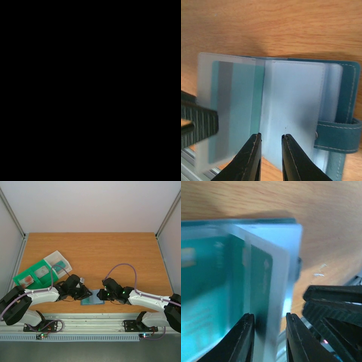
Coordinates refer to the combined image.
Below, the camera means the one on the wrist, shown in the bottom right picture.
**Would a move to the left bring the gripper in line with the teal card located at (184, 291)? (yes/no)**
Yes.

